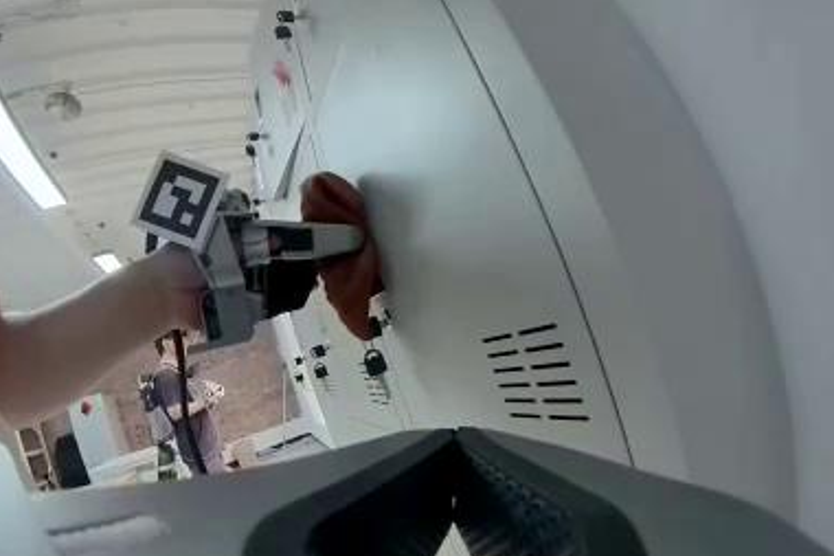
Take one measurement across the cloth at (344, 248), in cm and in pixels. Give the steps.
Real size ~ 16.1 cm
Endpoints: (322, 172), (370, 339)
Size in the image = sqrt((370 - 322)**2 + (339 - 172)**2) = 174 px
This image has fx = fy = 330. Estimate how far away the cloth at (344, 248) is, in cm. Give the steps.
Distance = focal length * real size / size in the image = 330 * 16.1 / 174 = 30.5 cm
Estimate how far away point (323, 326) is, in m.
0.56
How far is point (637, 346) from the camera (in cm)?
13.7
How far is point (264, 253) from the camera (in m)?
0.26
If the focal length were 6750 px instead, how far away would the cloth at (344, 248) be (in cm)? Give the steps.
Distance = focal length * real size / size in the image = 6750 * 16.1 / 174 = 624.6 cm
